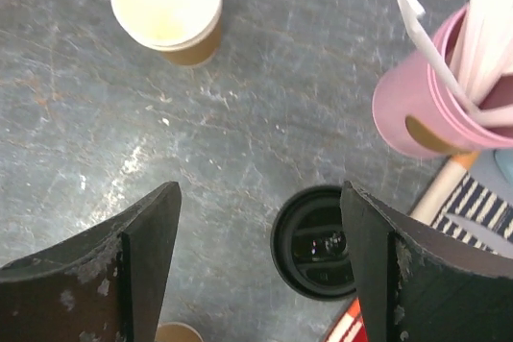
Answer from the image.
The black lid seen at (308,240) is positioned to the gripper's right.
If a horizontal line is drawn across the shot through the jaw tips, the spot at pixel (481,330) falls below it.
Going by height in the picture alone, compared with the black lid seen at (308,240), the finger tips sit higher.
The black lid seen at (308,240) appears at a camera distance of 281 millimeters.
